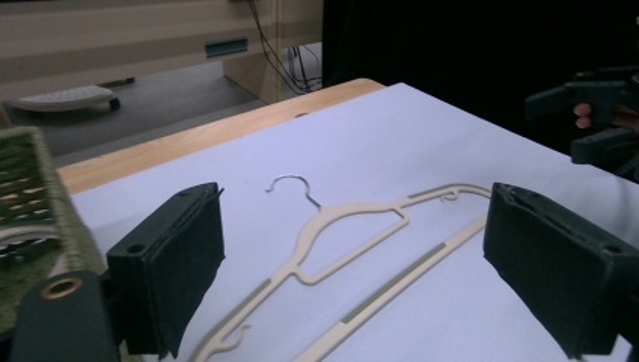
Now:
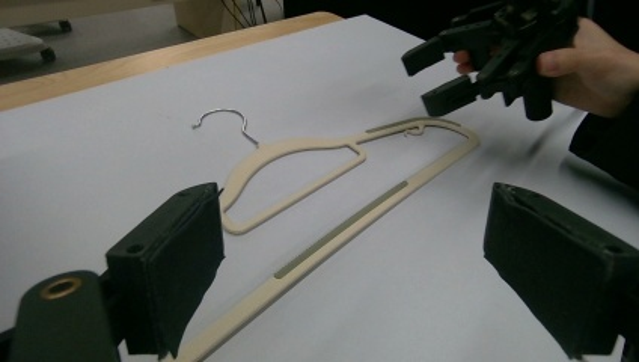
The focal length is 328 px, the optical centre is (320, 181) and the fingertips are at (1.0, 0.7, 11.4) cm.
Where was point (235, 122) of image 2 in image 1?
[301, 188]
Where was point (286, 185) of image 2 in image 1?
[345, 244]
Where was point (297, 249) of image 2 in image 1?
[358, 299]
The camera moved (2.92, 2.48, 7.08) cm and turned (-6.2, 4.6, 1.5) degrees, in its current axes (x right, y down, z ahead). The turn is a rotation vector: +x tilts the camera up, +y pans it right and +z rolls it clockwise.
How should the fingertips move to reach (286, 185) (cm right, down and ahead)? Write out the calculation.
Same point in image 1: (345, 244)
Lens distortion: small
With the camera's turn undone = (345, 244) rotated by (6.2, -4.6, -1.5) degrees = (320, 207)
Disparity in x = 320 - 286 = 34 px
Pixels from centre = 320 - 320 = 0 px
Depth = (focal length * move right - pixels from centre * move ahead) / disparity = (328 * 2.92 - 0 * 7.08) / 34 = (957.76 - 0) / 34 = 957.76 / 34 = 28.2 cm
Right of the camera = (x - centre x) * depth / focal length = (286 - 320) * 28.2 / 328 = -2.9 cm
Down from the camera = (y - centre y) * depth / focal length = (185 - 181) * 28.2 / 328 = 0.3 cm
From the fingertips = (right, down, depth) - fingertips = (-2.9, 0.3, 28.2) - (1.0, 0.7, 11.4) = (-3.9, -0.4, 16.8) cm
Between the fingers? no
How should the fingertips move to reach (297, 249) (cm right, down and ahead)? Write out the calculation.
Same point in image 1: (358, 299)
Lens distortion: small
With the camera's turn undone = (358, 299) rotated by (6.2, -4.6, -1.5) degrees = (333, 259)
Disparity in x = 333 - 297 = 36 px
Pixels from centre = 333 - 320 = 13 px
Depth = (focal length * move right - pixels from centre * move ahead) / disparity = (328 * 2.92 - 13 * 7.08) / 36 = (957.76 - 92.04) / 36 = 865.72 / 36 = 24.0 cm
Right of the camera = (x - centre x) * depth / focal length = (297 - 320) * 24.0 / 328 = -1.7 cm
Down from the camera = (y - centre y) * depth / focal length = (249 - 181) * 24.0 / 328 = 5.0 cm
From the fingertips = (right, down, depth) - fingertips = (-1.7, 5.0, 24.0) - (1.0, 0.7, 11.4) = (-2.7, 4.3, 12.6) cm
Between the fingers? no
